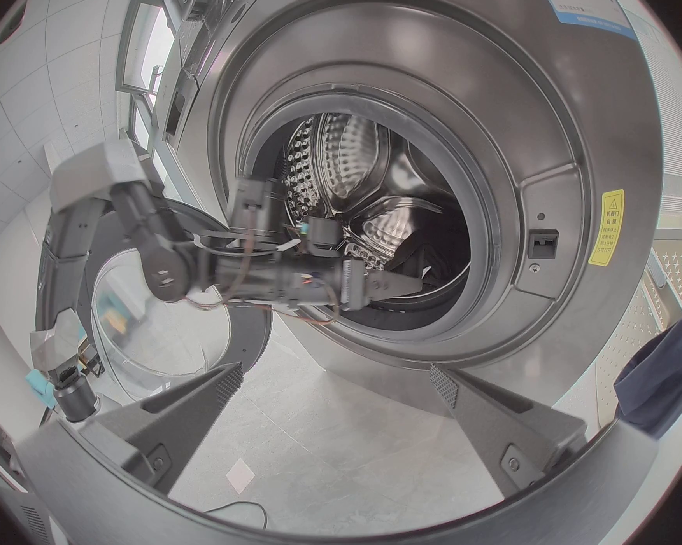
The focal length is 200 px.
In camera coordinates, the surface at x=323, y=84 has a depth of 11 centimetres.
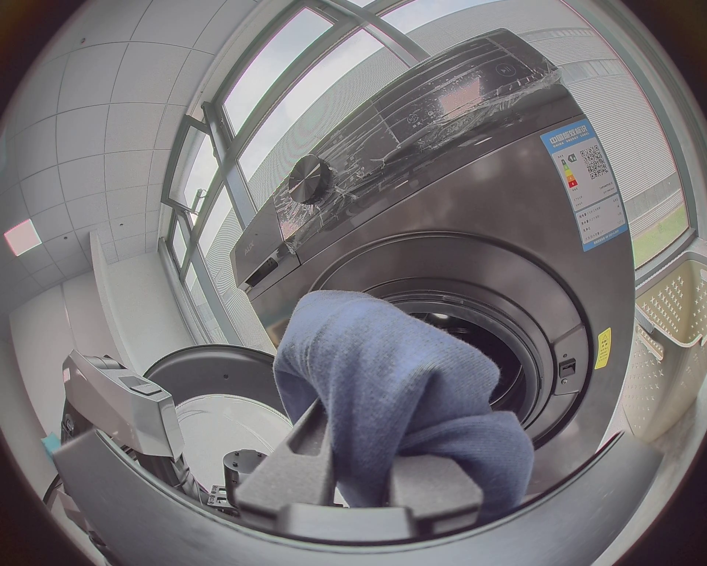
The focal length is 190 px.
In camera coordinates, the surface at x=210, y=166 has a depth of 146 centimetres.
